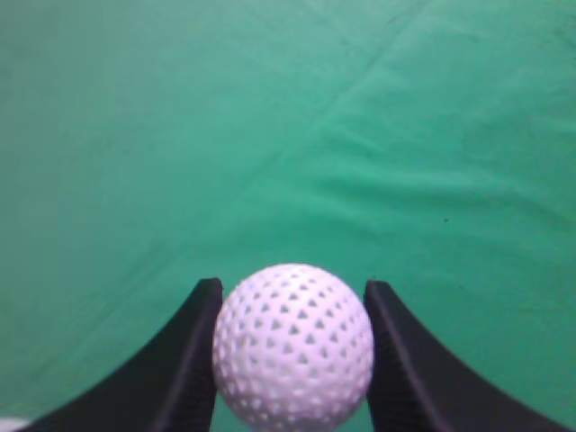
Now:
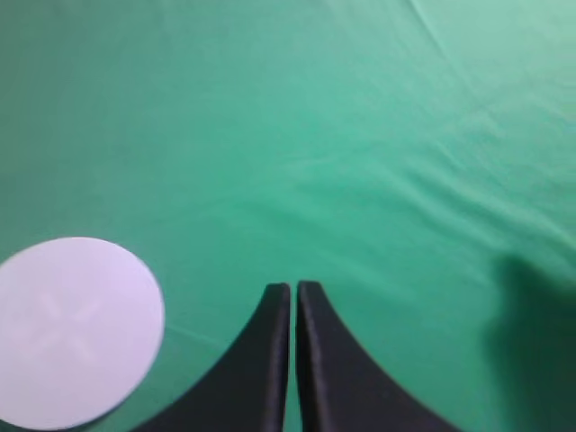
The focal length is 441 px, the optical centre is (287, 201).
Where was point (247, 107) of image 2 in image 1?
[93, 171]
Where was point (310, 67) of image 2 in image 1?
[153, 84]
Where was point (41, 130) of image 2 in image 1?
out of view
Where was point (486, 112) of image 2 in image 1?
[383, 66]
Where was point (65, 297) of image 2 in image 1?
out of view
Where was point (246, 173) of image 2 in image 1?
[123, 261]
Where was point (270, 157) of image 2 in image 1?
[146, 227]
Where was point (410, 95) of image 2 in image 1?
[289, 77]
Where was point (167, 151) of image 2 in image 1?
[11, 274]
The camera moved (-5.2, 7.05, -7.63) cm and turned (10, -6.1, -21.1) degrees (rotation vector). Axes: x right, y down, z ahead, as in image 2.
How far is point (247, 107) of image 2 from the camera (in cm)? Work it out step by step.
Same point in image 1: (93, 171)
Lens distortion: small
With the camera's turn undone = (93, 171) rotated by (-10, 6.1, 21.1) degrees = (156, 190)
Disparity in x = 156 - 247 = -91 px
Pixels from centre = 156 - 287 = -131 px
Depth = (focal length * move right - pixels from centre * move ahead) / disparity = (441 * (-5.2) - (-131) * (-7.63)) / (-91) = (-2293.2 - 999.53) / (-91) = -3292.73 / (-91) = 36.2 cm
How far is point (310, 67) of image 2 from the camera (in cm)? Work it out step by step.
Same point in image 1: (153, 84)
Lens distortion: small
With the camera's turn undone = (153, 84) rotated by (-10, 6.1, 21.1) degrees = (240, 134)
Disparity in x = 240 - 310 = -70 px
Pixels from centre = 240 - 287 = -47 px
Depth = (focal length * move right - pixels from centre * move ahead) / disparity = (441 * (-5.2) - (-47) * (-7.63)) / (-70) = (-2293.2 - 358.61) / (-70) = -2651.81 / (-70) = 37.9 cm
